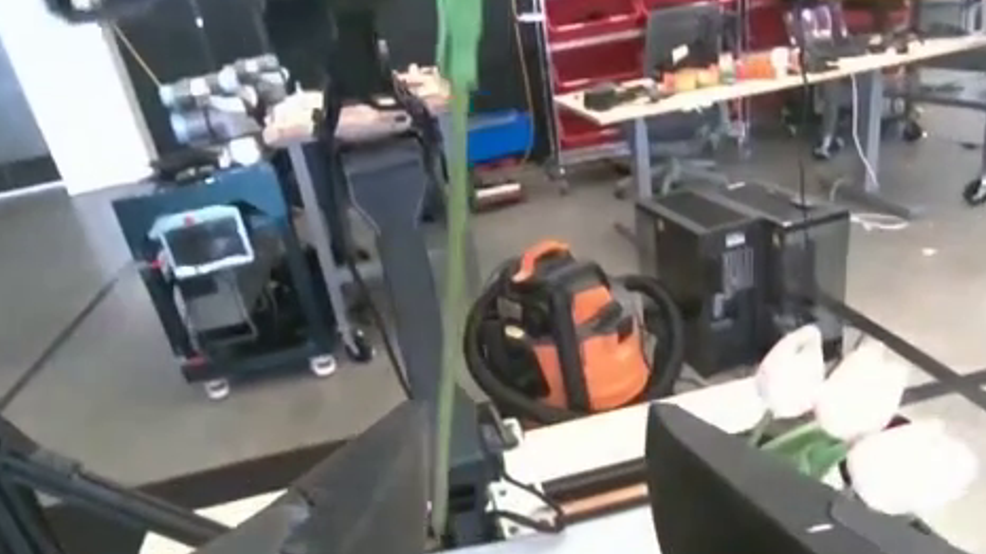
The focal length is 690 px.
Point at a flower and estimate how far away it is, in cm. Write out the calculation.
Position in the image: (913, 466)
Opposite edges: (901, 428), (925, 511)
Size in pixels = √((925 − 901)² + (511 − 428)²) = 86 px
Actual size ≈ 3.6 cm
Distance from the camera = focal length × actual size / size in pixels = 690 × 3.6 / 86 = 28.9 cm
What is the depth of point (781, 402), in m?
0.330
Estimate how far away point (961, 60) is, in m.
3.140
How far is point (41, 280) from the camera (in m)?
4.064
